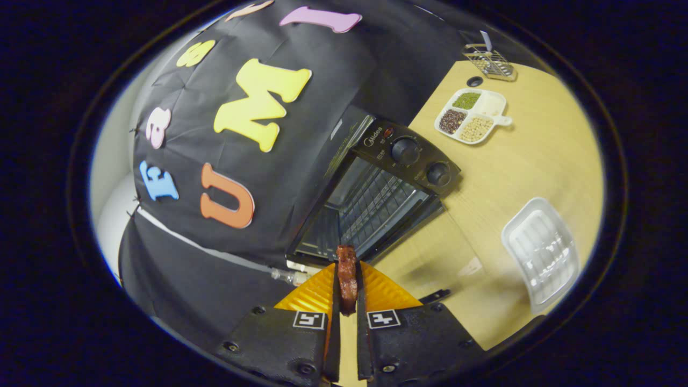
How much farther the black toaster oven @ 377,188 is than the spot at 345,278 from the camera: 30 centimetres.
The spot at 278,257 appears at a camera distance of 75 centimetres.
In camera coordinates, the spot at 391,157 has a depth of 20 centimetres.
